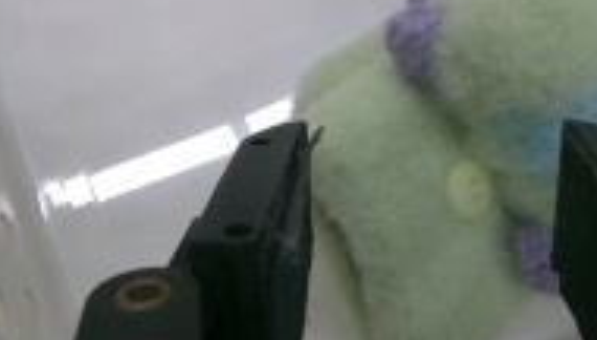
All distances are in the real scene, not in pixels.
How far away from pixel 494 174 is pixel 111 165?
8.7 centimetres

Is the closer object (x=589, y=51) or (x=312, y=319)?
(x=589, y=51)

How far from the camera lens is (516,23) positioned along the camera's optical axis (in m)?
0.115

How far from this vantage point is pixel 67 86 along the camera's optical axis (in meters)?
0.164

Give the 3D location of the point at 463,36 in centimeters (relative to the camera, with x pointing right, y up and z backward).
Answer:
(3.0, 2.4, -11.9)

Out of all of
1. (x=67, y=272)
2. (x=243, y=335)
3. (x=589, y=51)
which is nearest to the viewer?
(x=243, y=335)

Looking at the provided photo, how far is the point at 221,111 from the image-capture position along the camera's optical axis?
166 millimetres

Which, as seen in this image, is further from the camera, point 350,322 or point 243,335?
point 350,322

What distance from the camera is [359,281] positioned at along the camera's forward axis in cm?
12.7

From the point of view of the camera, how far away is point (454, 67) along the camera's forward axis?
0.399ft

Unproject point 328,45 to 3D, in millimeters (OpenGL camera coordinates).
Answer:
(8, 31, -172)

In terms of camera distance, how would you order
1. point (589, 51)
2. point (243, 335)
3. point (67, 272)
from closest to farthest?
point (243, 335), point (589, 51), point (67, 272)

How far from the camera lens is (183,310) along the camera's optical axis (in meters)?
0.066

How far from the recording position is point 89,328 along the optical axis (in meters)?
0.065

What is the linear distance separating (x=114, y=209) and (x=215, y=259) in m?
0.093

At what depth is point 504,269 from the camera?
12.1 centimetres

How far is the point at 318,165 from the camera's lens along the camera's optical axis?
0.113 meters

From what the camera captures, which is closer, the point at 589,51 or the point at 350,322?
the point at 589,51

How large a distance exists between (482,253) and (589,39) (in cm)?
4.3

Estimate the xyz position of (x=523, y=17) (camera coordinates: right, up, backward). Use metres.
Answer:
(0.040, 0.027, -0.115)

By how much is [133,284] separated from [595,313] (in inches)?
2.12

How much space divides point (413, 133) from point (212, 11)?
69 mm
